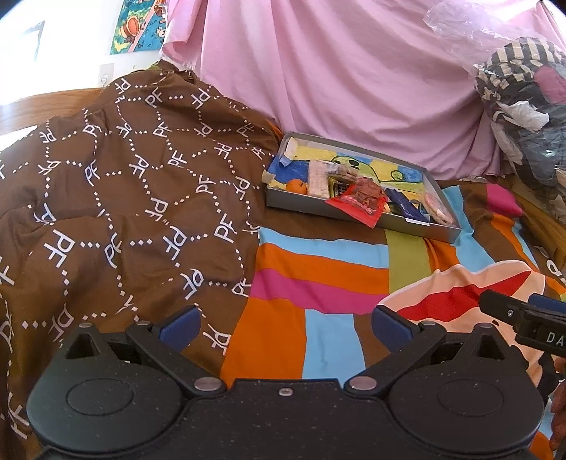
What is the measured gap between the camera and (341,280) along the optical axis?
340 mm

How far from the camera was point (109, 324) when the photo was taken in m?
0.159

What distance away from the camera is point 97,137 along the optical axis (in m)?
0.261

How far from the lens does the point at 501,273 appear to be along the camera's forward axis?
0.331 metres

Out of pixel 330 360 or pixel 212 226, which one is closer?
pixel 330 360

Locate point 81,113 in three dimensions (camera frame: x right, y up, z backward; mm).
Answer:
(-306, 196, -270)

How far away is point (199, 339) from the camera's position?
0.667 ft

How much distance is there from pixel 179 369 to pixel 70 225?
0.216 m

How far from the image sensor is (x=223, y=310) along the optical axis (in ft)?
0.820

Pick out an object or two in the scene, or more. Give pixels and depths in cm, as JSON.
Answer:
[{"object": "brown patterned cloth", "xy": [124, 198], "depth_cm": 28.3}, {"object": "shallow grey box", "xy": [421, 230], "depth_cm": 40.3}, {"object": "pale wrapped bar", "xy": [317, 178], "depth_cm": 44.1}, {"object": "pink sheet", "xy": [347, 81], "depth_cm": 52.7}, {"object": "striped bedspread", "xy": [318, 276], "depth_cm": 33.3}, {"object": "red packet", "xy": [357, 205], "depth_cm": 38.0}]

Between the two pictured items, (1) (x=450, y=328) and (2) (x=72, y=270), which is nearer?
(2) (x=72, y=270)

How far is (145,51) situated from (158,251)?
68.3 centimetres

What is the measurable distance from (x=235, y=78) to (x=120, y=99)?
301 mm

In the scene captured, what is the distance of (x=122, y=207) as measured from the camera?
275 mm

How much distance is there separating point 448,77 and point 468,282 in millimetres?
551

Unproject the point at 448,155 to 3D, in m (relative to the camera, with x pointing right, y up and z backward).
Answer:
(0.430, 0.235, -0.574)

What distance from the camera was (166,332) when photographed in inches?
3.76

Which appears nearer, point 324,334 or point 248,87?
point 324,334
